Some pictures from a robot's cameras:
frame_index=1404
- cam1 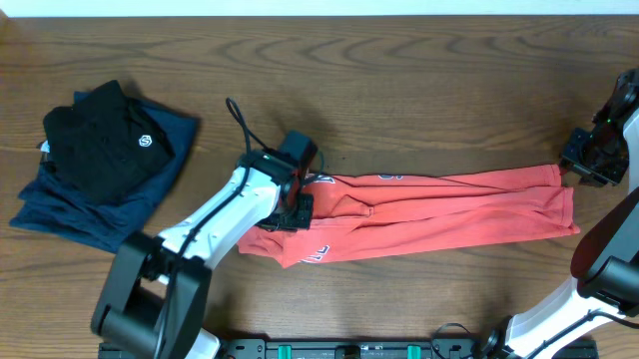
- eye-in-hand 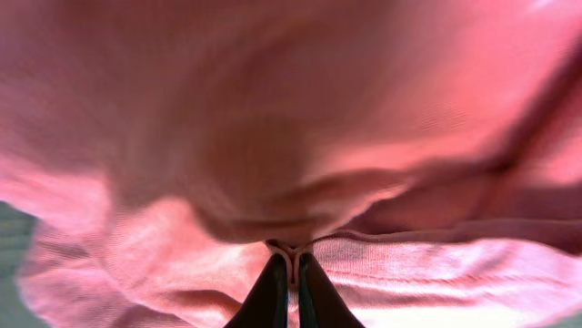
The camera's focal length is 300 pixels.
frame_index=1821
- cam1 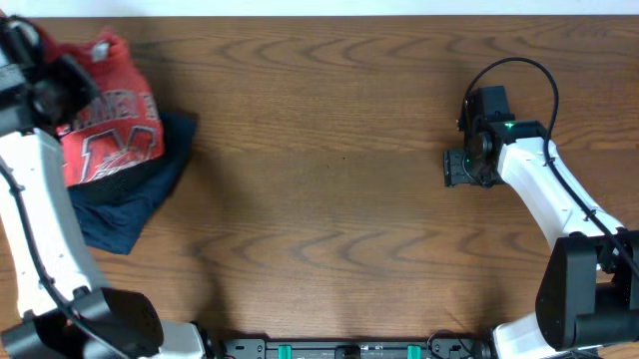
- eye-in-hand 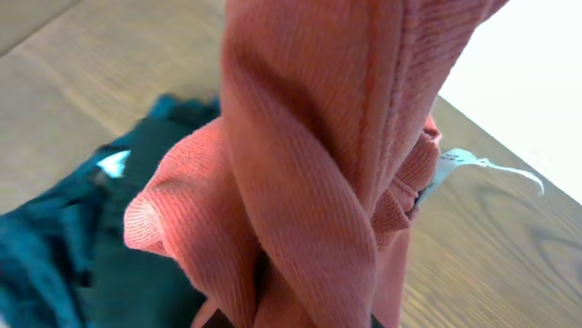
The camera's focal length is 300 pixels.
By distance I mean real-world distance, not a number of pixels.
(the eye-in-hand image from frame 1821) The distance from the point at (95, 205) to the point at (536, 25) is 502 mm.
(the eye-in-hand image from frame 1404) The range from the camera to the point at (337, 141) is 100 mm.
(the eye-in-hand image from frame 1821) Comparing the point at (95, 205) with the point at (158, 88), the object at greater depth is the point at (158, 88).
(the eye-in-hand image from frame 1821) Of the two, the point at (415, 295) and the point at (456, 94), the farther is the point at (456, 94).
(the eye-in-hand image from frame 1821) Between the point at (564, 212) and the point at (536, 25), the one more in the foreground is the point at (536, 25).
